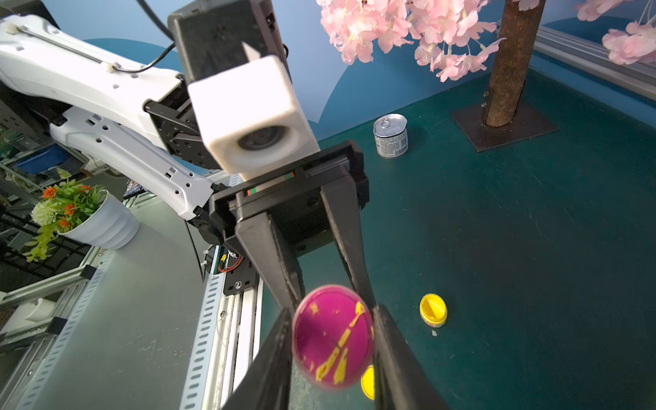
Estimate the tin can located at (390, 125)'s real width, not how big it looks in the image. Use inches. Roughly 2.7 inches.
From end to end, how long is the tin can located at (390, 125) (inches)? Roughly 3.8 inches.
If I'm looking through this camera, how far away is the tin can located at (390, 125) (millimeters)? Roughly 515 millimeters.
